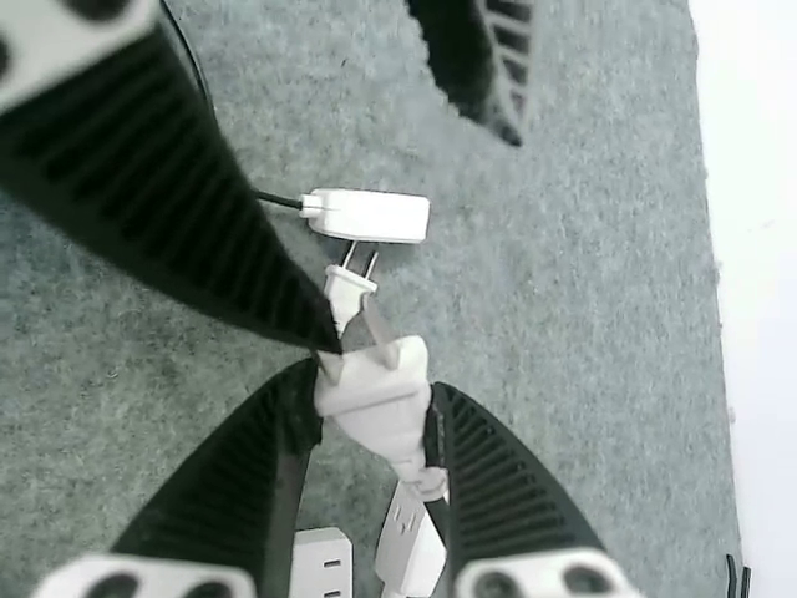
From this photo, how wide is the white plug at (x=377, y=217) (mm)? Tell me briefly. Around 22 millimetres across.
Sanity check: how long is the white plug at (x=377, y=217) really (mm)? Tell me briefly. close to 56 millimetres
depth from camera for the white plug at (x=377, y=217)
Answer in mm. Tell me briefly. It's roughly 245 millimetres from the lens.
